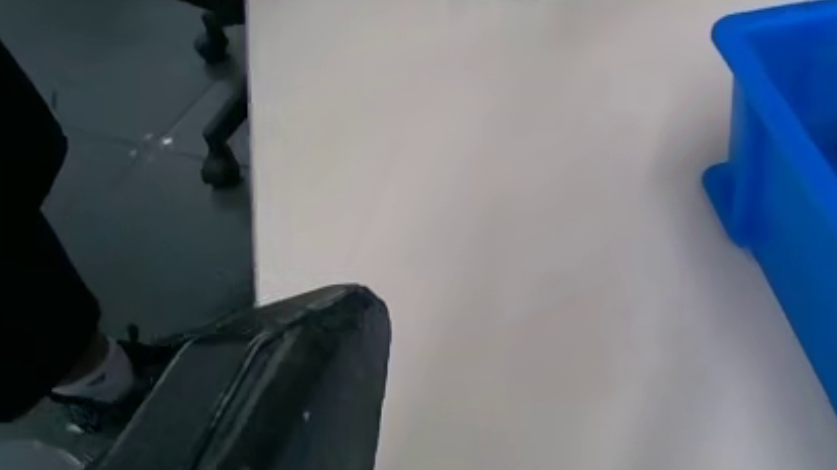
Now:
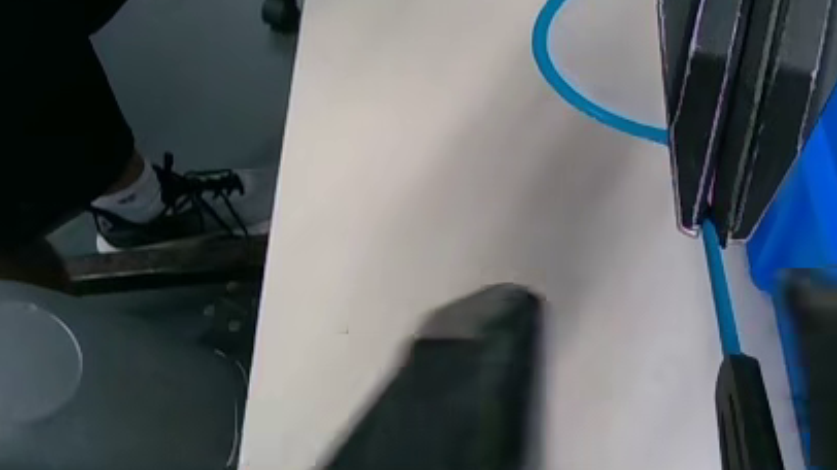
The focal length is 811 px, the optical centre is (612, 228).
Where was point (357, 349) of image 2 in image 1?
hidden
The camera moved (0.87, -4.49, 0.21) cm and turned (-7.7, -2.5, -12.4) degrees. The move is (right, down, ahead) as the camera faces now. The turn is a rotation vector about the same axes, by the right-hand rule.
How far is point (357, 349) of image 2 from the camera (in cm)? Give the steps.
Match in image 1: hidden, so can't triangulate
Depth ≈ 27.4 cm
